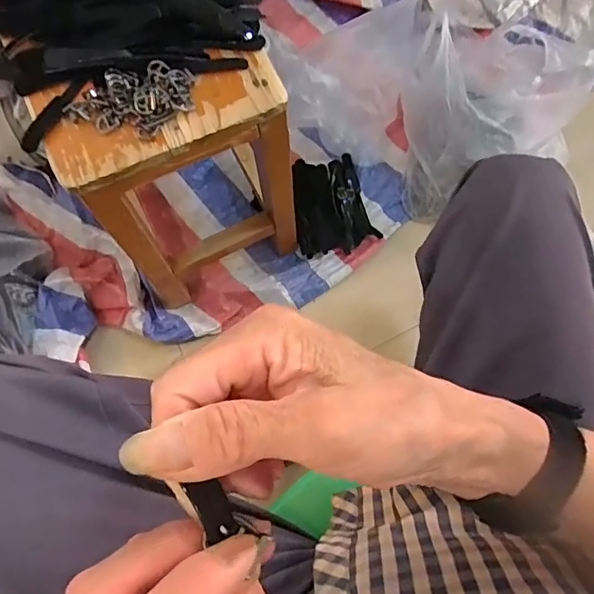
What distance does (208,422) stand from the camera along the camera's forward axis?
0.498 ft

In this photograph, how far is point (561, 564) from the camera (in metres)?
0.29

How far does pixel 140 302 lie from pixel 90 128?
359 millimetres

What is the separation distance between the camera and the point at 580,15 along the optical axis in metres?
0.97

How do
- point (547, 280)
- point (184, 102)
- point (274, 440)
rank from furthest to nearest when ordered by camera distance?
1. point (184, 102)
2. point (547, 280)
3. point (274, 440)

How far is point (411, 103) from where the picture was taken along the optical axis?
78.4 cm

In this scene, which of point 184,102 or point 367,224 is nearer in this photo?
point 184,102

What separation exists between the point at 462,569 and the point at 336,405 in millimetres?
203

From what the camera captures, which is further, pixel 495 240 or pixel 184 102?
pixel 184 102

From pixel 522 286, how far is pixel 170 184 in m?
0.63

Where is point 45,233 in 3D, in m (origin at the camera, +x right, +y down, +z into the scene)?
(-0.429, -0.108, 0.835)

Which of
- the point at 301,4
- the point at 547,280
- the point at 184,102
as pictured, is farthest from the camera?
the point at 301,4

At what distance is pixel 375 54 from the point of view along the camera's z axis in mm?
795

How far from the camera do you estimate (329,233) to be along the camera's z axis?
82.3 centimetres

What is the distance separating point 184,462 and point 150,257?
0.48 meters

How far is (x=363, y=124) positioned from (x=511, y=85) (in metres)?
0.23

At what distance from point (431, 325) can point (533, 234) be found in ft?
0.38

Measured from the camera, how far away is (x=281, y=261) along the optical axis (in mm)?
824

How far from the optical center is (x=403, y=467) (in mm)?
160

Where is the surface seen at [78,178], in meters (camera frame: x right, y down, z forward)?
(-0.191, -0.103, 0.427)

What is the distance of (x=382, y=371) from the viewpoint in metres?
0.17

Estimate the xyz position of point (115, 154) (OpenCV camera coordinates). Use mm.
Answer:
(-161, -127, 435)

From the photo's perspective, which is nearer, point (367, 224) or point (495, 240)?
point (495, 240)
